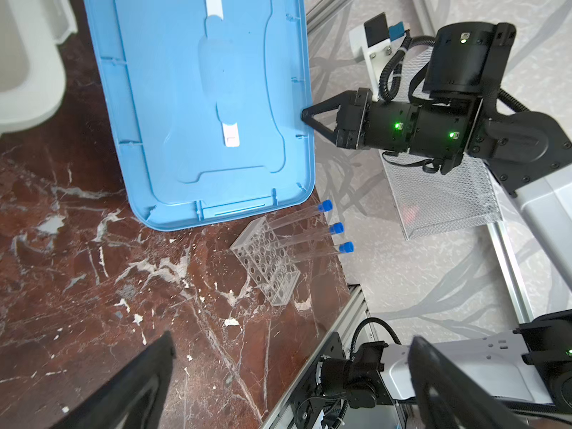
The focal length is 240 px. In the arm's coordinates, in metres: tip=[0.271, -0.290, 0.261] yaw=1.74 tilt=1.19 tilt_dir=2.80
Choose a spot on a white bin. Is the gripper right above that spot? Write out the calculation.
White bin: at (6, 72)
Going straight down, the gripper lands at: (86, 350)
Gap right in the picture ≈ -0.110 m
Gap up in the picture ≈ 0.110 m
Picture right, in the arm's axes = (cos(yaw), sin(yaw)) = (cos(1.74), sin(1.74)) = (-0.168, 0.986)
Picture up, in the arm's axes = (-sin(yaw), cos(yaw)) = (-0.986, -0.168)
Move = gap right × picture right + gap up × picture up = -0.110 × (-0.168, 0.986) + 0.110 × (-0.986, -0.168) = (-0.090, -0.127) m
Target = tip + move = (0.271, -0.290) + (-0.090, -0.127) = (0.181, -0.417) m
Distance to move = √((-0.090)² + (-0.127)²) = 0.156 m
Lined up (within 0.02 m)? 0.156 ≥ 0.02, so no
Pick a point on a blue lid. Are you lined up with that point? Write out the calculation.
Blue lid: at (204, 72)
Going straight down, the gripper lands at: (86, 350)
Gap right in the picture ≈ -0.004 m
Gap up in the picture ≈ 0.271 m
Picture right, in the arm's axes = (cos(yaw), sin(yaw)) = (cos(1.74), sin(1.74)) = (-0.168, 0.986)
Picture up, in the arm's axes = (-sin(yaw), cos(yaw)) = (-0.986, -0.168)
Move = gap right × picture right + gap up × picture up = -0.004 × (-0.168, 0.986) + 0.271 × (-0.986, -0.168) = (-0.267, -0.049) m
Target = tip + move = (0.271, -0.290) + (-0.267, -0.049) = (0.004, -0.339) m
Distance to move = √((-0.267)² + (-0.049)²) = 0.271 m
Lined up (within 0.02 m)? 0.271 ≥ 0.02, so no
